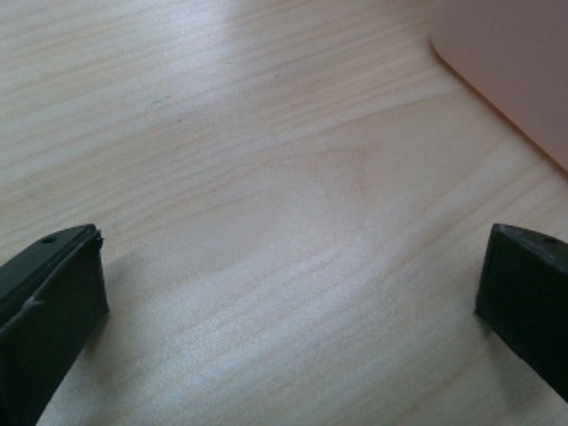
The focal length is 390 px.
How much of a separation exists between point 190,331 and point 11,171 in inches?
2.91

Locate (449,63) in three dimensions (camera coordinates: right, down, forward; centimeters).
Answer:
(5.7, -5.2, 13.8)

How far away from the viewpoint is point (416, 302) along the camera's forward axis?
0.334 ft

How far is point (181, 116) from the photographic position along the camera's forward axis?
0.123m

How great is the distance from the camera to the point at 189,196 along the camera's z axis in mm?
110

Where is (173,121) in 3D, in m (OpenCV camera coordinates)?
(-0.036, -0.030, 0.122)

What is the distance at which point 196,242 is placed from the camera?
0.341 ft

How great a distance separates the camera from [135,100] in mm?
124

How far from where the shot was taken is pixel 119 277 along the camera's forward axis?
0.321 ft

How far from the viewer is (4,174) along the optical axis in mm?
108

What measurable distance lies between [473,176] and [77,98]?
0.423 feet

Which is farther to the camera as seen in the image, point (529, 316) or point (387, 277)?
point (387, 277)

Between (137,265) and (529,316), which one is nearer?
(529,316)

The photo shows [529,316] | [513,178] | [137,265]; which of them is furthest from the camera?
[513,178]

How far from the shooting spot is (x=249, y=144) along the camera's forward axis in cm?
12.0

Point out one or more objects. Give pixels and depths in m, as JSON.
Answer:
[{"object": "box wall", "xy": [549, 87], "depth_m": 0.114}]

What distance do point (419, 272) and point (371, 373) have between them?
3.0 centimetres

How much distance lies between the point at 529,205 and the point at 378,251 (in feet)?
0.160
